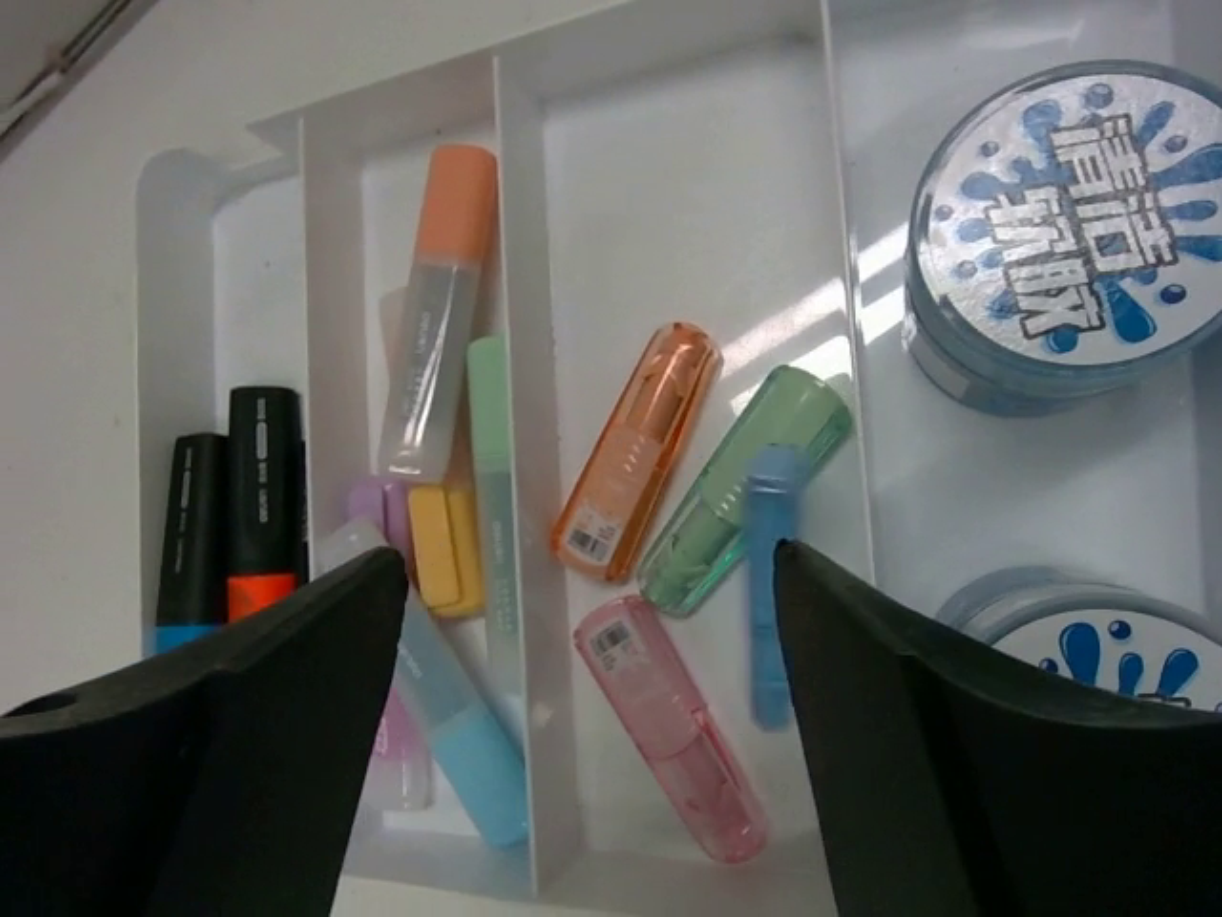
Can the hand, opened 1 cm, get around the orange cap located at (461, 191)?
No.
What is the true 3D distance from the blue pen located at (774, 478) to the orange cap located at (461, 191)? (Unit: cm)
Approximately 14.6 cm.
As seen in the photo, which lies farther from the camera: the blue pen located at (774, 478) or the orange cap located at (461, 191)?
The orange cap.
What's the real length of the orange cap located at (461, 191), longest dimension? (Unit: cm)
Approximately 4.0 cm.
